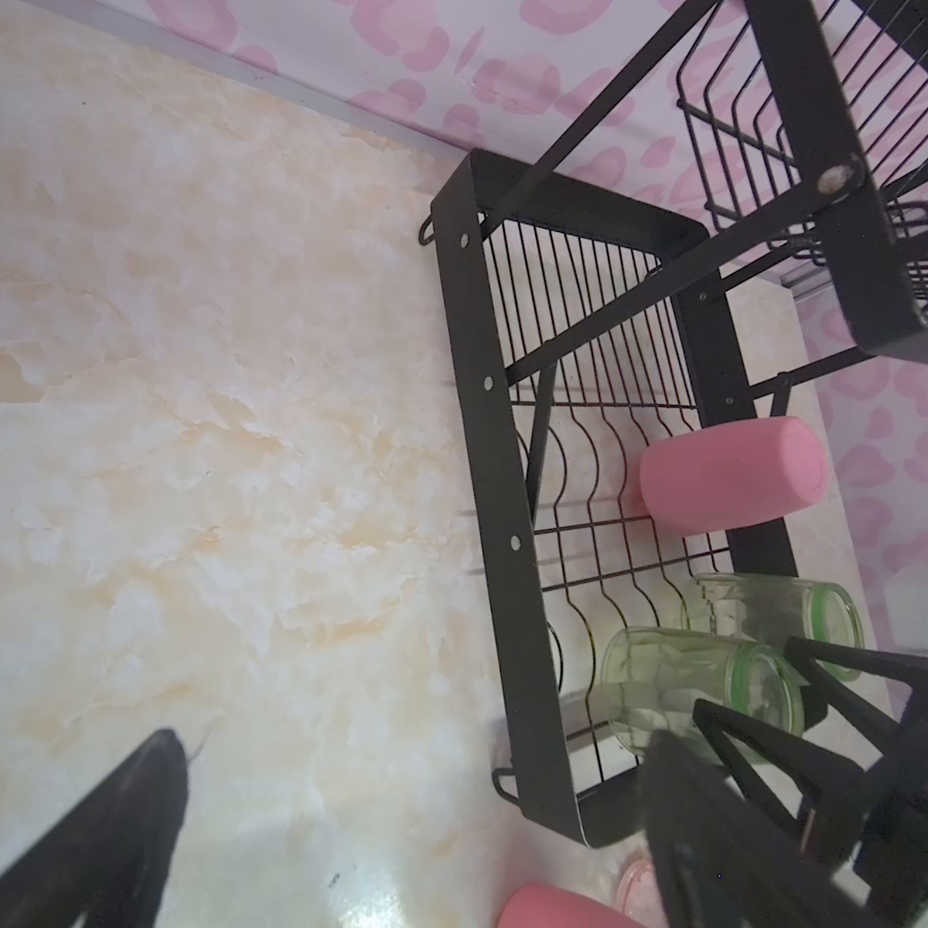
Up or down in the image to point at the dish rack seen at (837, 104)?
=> up
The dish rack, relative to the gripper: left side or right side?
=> right
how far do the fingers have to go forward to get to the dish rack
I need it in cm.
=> around 14.4 cm
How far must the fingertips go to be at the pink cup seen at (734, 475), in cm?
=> around 36.0 cm
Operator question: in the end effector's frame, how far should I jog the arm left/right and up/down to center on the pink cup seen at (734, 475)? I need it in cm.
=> 23.5 cm right / 8.3 cm down
